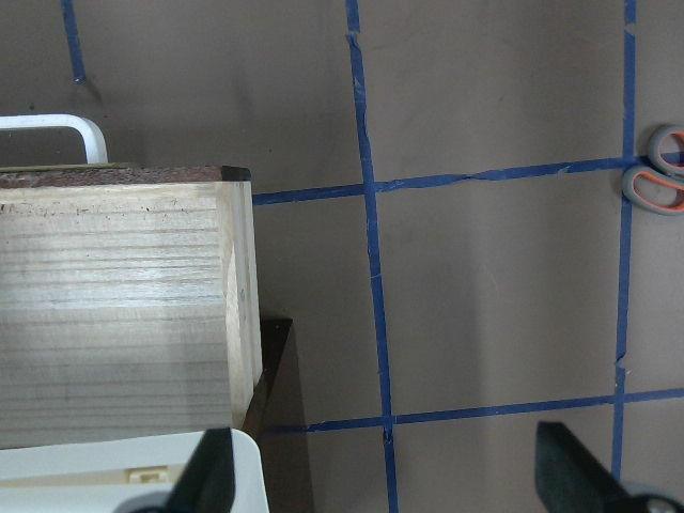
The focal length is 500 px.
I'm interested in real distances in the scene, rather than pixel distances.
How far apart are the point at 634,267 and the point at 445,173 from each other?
0.680 feet

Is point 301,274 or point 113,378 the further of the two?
point 301,274

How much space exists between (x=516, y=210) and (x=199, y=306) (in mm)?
297

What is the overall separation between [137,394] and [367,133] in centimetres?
28.8

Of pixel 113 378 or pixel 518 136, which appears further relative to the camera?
pixel 518 136

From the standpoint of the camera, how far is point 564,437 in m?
0.131

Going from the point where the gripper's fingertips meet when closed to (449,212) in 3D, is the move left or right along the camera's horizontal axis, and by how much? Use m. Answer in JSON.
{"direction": "right", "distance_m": 0.087}

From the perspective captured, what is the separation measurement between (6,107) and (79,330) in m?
0.233

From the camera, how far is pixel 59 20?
1.400ft

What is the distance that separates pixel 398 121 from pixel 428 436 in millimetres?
319

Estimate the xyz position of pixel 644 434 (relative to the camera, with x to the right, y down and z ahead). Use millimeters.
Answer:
(315, 187, 518)

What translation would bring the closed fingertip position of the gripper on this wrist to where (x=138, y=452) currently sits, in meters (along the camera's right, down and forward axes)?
(-0.124, 0.049, 0.110)

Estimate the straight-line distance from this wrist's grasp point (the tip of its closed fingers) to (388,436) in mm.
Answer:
381

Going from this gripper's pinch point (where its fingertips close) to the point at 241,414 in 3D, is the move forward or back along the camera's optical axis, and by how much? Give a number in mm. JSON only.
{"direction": "forward", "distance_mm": 158}

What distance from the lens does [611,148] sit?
453 millimetres

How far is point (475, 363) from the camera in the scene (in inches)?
19.66

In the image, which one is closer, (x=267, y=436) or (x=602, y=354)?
(x=267, y=436)

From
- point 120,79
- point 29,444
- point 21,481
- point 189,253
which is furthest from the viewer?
point 120,79

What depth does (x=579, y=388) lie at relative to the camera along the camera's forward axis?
0.506m

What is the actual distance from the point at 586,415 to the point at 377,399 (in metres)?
0.216

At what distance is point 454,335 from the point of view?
49.2 centimetres

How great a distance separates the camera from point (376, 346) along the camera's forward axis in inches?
19.48

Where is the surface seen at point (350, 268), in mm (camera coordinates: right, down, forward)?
(6, 12, 477)

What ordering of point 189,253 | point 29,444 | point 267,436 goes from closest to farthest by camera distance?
point 267,436, point 189,253, point 29,444

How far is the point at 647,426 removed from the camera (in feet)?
1.694

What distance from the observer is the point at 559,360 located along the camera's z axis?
0.499 meters

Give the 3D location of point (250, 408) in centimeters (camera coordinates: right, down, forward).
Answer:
(-6.1, 9.9, 32.3)
